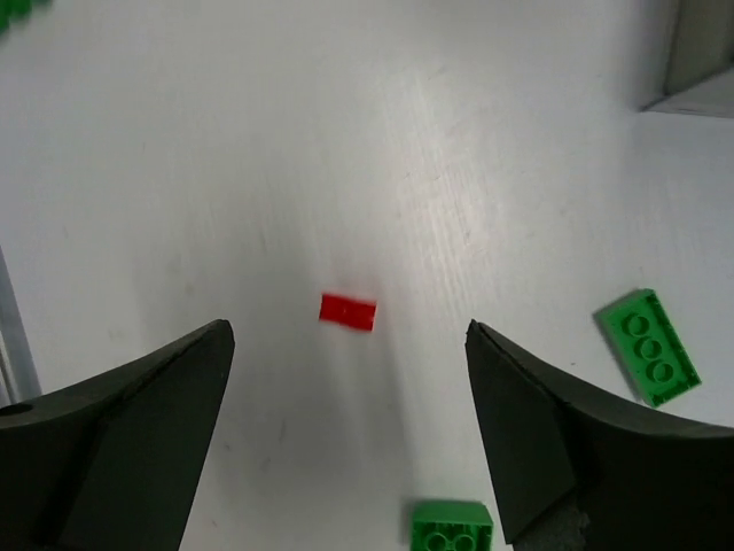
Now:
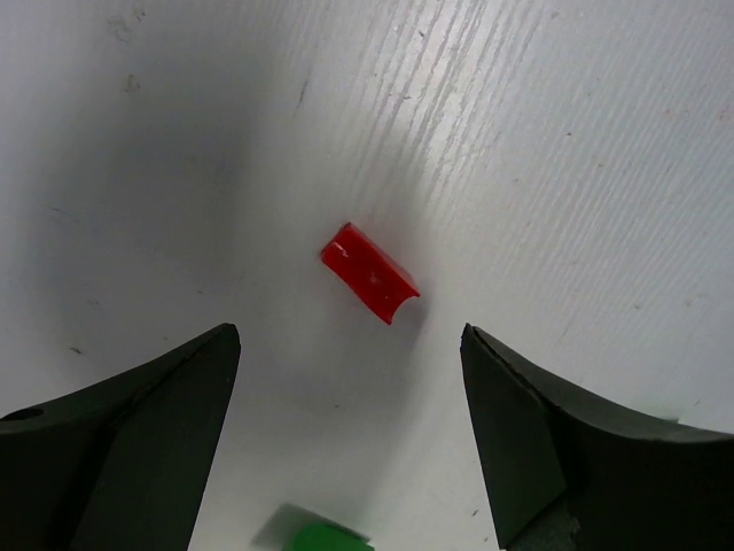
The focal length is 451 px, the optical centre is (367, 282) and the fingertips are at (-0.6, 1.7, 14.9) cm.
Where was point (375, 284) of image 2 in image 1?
[347, 312]
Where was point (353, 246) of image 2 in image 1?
[330, 301]
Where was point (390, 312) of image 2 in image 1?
[368, 324]
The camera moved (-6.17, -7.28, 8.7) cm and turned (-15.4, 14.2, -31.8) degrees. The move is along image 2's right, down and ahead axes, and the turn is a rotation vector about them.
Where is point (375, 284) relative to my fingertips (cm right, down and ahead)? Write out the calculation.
Same point in image 1: (347, 312)
Lens distortion: small
Without the rotation = (347, 312) rotated by (15.4, -14.2, 31.8) degrees = (256, 146)
Disparity in y = 146 - 284 = -138 px
Pixels from centre = 146 - 282 = -136 px
Depth = (focal length · move down - pixels from centre · move ahead) / disparity = (451 · (-7.28) - (-136) · 8.7) / (-138) = (-3283.28 - (-1183.2)) / (-138) = -2100.08 / (-138) = 15.2 cm
Right of the camera = (x - centre x) · depth / focal length = (375 - 367) · 15.2 / 451 = 0.3 cm
Down from the camera = (y - centre y) · depth / focal length = (284 - 282) · 15.2 / 451 = 0.1 cm
Offset = (right, down, depth) - fingertips = (0.3, 0.1, 15.2) - (-0.6, 1.7, 14.9) = (0.9, -1.6, 0.3) cm
Between the fingers? maybe
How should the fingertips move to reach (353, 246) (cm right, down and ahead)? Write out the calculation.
Same point in image 1: (330, 301)
Lens distortion: small
Without the rotation = (330, 301) rotated by (15.4, -14.2, 31.8) degrees = (245, 124)
Disparity in y = 124 - 246 = -122 px
Pixels from centre = 124 - 282 = -158 px
Depth = (focal length · move down - pixels from centre · move ahead) / disparity = (451 · (-7.28) - (-158) · 8.7) / (-122) = (-3283.28 - (-1374.6)) / (-122) = -1908.68 / (-122) = 15.6 cm
Right of the camera = (x - centre x) · depth / focal length = (353 - 367) · 15.6 / 451 = -0.5 cm
Down from the camera = (y - centre y) · depth / focal length = (246 - 282) · 15.6 / 451 = -1.2 cm
Offset = (right, down, depth) - fingertips = (-0.5, -1.2, 15.6) - (-0.6, 1.7, 14.9) = (0.1, -2.9, 0.7) cm
Between the fingers? no
